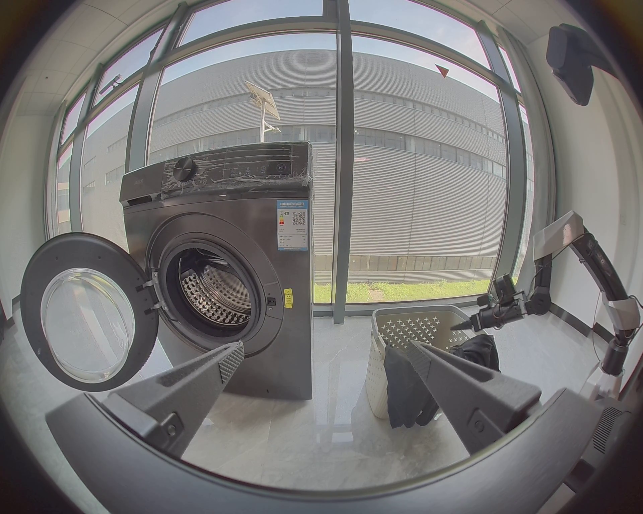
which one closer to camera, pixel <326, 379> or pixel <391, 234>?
Pixel <326, 379>
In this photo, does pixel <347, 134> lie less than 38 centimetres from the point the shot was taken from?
No
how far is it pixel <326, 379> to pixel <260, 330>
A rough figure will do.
45 centimetres
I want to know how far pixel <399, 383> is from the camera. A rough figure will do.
35 centimetres
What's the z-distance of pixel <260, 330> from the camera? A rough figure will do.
46 centimetres
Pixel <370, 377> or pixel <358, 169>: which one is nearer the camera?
Pixel <370, 377>
